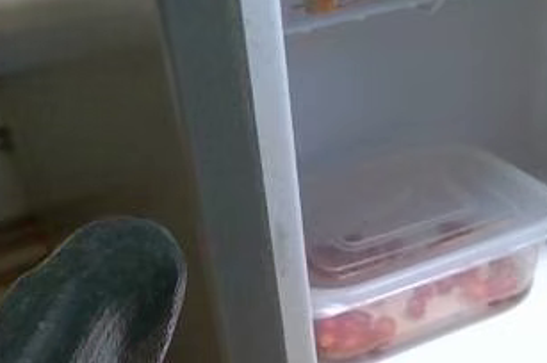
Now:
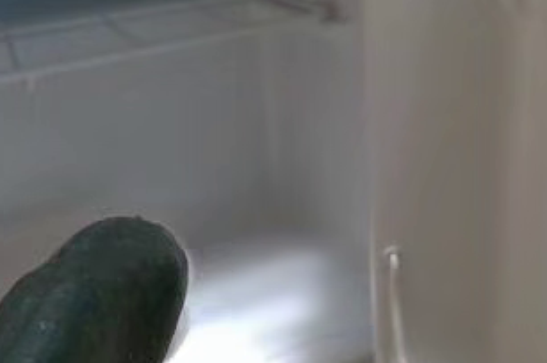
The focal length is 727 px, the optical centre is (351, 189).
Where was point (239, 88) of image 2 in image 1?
[522, 25]
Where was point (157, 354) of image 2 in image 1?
on the gripper
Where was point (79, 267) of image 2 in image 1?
on the gripper
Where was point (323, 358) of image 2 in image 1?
out of view
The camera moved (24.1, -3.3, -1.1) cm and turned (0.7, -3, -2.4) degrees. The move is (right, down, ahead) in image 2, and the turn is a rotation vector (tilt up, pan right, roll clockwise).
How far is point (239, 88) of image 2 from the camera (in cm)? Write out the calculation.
Match in image 1: (522, 25)
Lens distortion: small
With the camera's turn undone = (522, 25) rotated by (-0.7, 3, 2.4) degrees = (569, 40)
Disparity in x = 569 - 239 = 330 px
Pixels from centre = 569 - 351 = 218 px
Depth = (focal length * move right - pixels from centre * move ahead) / disparity = (727 * 24.1 - 218 * (-1.1)) / 330 = (17520.7 - (-239.8)) / 330 = 17760.5 / 330 = 53.8 cm
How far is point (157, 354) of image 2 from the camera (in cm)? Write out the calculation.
Match in image 1: it moves with the camera, so can't triangulate
Depth by eye ~ 9.4 cm
